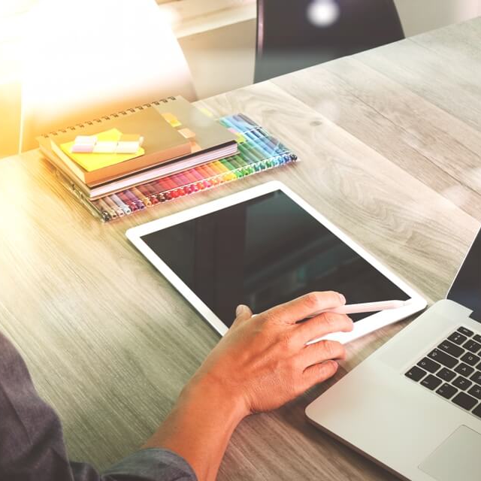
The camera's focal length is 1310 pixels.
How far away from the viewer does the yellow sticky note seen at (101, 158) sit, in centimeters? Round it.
It's about 158 centimeters away.
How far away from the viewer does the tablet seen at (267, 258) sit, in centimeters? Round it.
It's about 150 centimeters away.
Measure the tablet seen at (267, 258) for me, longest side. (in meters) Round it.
Looks like 0.35 meters.
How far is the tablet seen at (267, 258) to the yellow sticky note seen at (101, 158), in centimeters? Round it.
Roughly 25 centimeters.
